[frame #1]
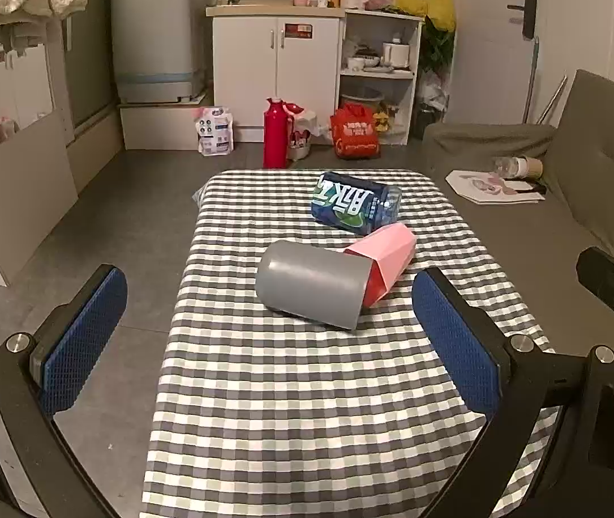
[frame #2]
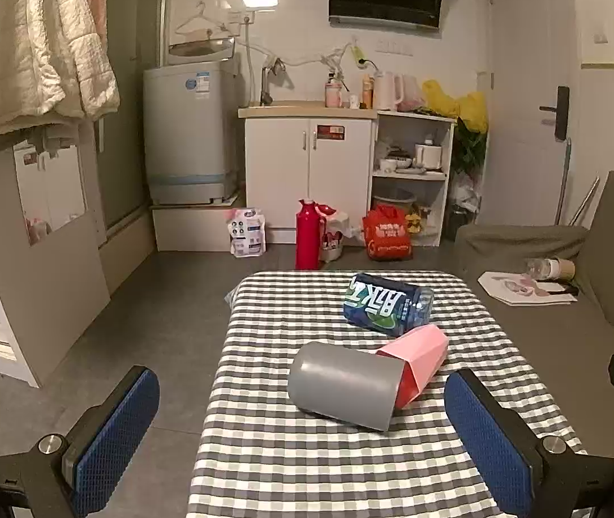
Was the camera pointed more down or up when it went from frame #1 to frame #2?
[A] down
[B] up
[B] up
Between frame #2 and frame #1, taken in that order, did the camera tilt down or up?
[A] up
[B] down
[B] down
